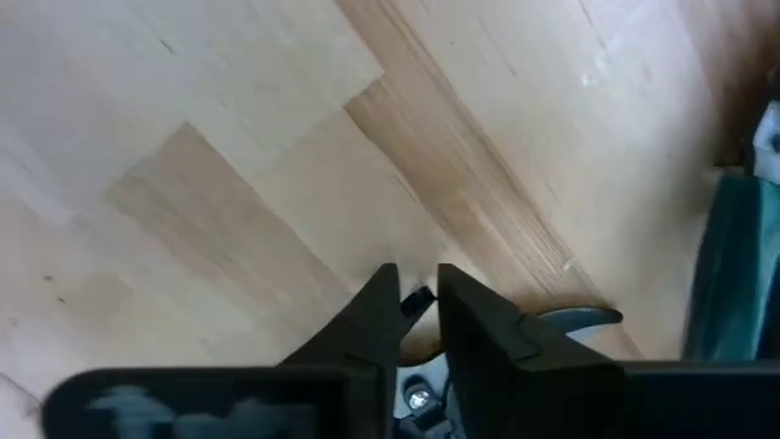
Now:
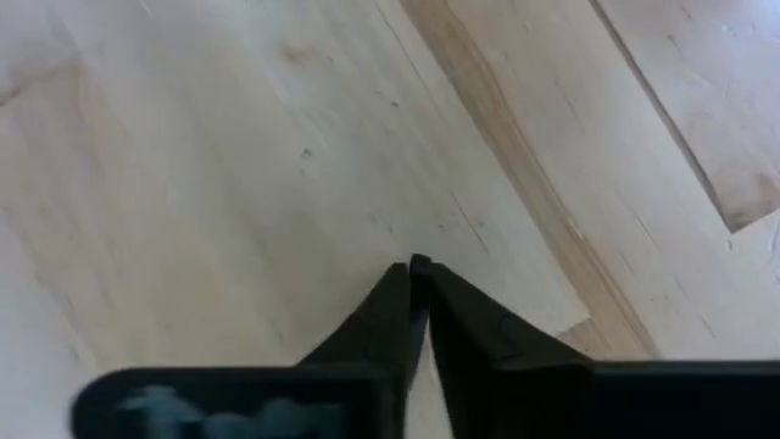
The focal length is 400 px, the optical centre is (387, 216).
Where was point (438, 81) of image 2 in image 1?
out of view
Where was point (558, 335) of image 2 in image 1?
[352, 98]
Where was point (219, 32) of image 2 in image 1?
out of view
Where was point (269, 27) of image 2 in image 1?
out of view
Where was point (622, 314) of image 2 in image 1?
[420, 62]
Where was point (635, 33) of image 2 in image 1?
out of view
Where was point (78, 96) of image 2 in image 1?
out of view
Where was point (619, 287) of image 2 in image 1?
[414, 28]
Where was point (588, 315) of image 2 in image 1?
[382, 69]
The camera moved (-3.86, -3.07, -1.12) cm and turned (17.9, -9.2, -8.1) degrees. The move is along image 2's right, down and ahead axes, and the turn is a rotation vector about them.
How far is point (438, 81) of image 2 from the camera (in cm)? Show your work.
In image 1: out of view, so can't triangulate
Depth by eye ~ 11.0 cm
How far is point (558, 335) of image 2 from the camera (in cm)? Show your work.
In image 1: (352, 98)
Lens distortion: small
Corrected for the turn = (352, 98) rotated by (-17.9, 9.2, 8.1) degrees = (424, 227)
Parallax in x = 424 - 558 = -134 px
Pixels from centre = 424 - 387 = 37 px
Depth = (focal length * move right - pixels from centre * move ahead) / parallax = (400 * (-3.86) - 37 * (-1.12)) / (-134) = (-1544 - (-41.44)) / (-134) = -1502.56 / (-134) = 11.2 cm
